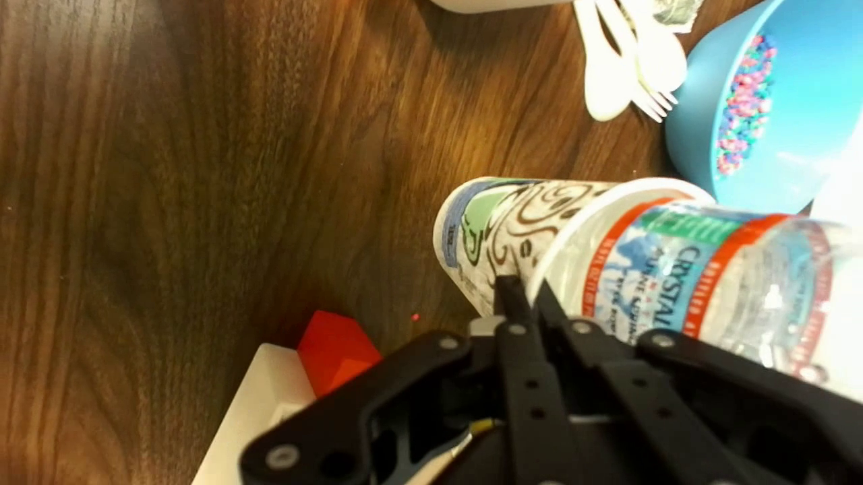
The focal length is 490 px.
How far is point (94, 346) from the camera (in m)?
0.257
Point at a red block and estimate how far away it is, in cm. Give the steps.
Pixel: (337, 351)
Endpoints: (302, 364), (360, 328)
Size in the image = sqrt((360 - 302)^2 + (364 - 328)^2) = 68 px
Physical size: about 3.9 cm
Distance = focal length * physical size / size in the image = 490 * 3.9 / 68 = 28.1 cm
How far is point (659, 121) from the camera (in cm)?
36.6
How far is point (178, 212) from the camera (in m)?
0.254
